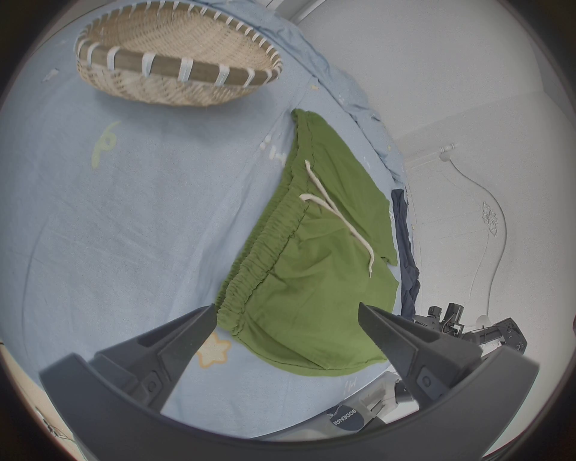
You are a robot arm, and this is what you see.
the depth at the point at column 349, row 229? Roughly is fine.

0.21m

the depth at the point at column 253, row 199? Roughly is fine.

0.17m

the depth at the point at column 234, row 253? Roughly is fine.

0.14m

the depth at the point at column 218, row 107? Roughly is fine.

0.16m

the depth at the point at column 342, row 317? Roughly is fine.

0.20m

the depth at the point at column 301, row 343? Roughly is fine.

0.16m

